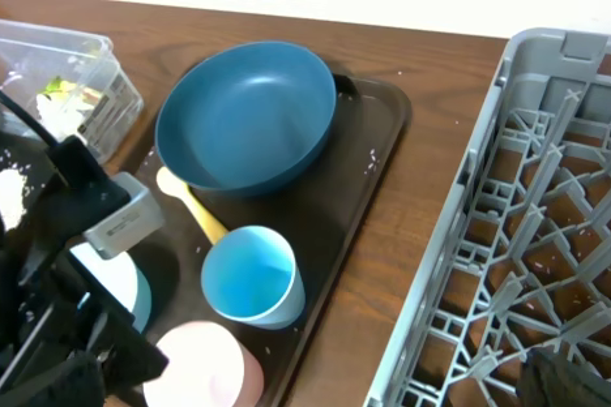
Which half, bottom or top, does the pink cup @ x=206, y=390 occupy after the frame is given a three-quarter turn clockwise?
bottom
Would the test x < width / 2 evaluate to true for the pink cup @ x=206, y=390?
yes
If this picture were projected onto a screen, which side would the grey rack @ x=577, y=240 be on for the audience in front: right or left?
right
